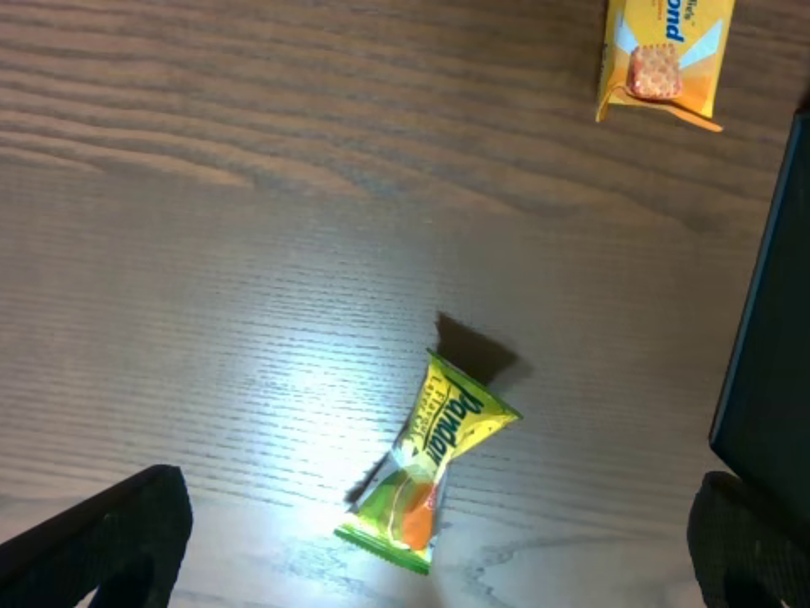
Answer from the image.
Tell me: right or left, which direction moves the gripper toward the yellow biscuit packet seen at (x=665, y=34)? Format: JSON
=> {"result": "right"}
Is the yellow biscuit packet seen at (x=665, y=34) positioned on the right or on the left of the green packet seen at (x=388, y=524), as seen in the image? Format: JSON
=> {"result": "right"}
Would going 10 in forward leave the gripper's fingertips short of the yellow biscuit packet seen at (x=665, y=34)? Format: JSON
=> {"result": false}
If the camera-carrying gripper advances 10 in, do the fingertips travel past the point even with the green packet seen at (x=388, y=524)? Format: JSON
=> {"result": true}
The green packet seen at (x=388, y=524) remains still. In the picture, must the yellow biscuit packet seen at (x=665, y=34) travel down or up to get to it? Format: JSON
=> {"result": "down"}
